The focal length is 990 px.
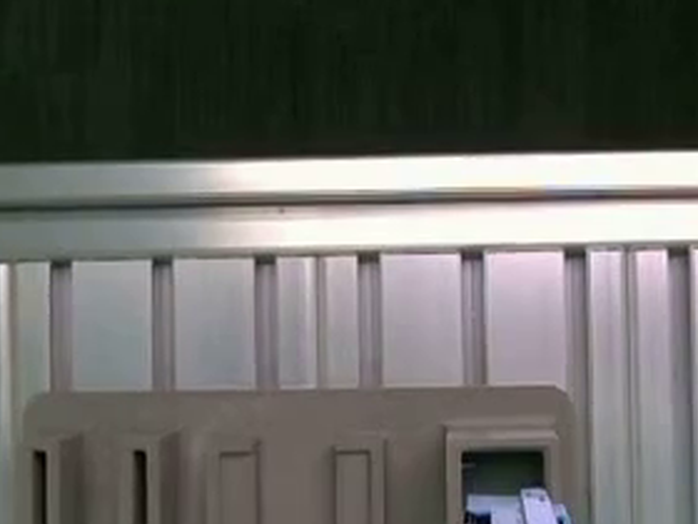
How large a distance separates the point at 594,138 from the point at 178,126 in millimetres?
514

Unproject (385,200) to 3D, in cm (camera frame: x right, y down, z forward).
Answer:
(1.5, -2.3, 38.3)

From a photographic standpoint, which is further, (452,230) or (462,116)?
(462,116)

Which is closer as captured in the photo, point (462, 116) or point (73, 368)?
point (73, 368)

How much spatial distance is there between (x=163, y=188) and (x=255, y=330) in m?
0.065

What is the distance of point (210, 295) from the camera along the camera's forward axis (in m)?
0.389

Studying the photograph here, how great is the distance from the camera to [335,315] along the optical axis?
0.383 metres

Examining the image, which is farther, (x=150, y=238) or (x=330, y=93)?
(x=330, y=93)

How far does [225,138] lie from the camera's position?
1250 millimetres

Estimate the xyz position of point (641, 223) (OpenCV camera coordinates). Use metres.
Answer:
(0.113, -0.015, 0.372)

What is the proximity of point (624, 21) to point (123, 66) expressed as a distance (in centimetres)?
62.4

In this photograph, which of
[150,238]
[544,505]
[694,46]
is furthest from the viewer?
[694,46]

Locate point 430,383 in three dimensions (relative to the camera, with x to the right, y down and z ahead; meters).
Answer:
(0.031, 0.046, 0.376)

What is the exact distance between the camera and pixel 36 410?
38.7 cm

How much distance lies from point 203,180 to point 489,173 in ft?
0.362

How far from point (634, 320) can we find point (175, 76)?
3.215 feet

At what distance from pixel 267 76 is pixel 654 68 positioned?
47.9 cm

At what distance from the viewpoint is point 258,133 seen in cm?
124.6

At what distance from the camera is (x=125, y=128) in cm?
126.5

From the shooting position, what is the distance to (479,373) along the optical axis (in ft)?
1.234

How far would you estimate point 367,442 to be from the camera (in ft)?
1.189

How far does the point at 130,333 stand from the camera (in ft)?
1.284

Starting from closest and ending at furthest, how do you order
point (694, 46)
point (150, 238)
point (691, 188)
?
point (691, 188) → point (150, 238) → point (694, 46)
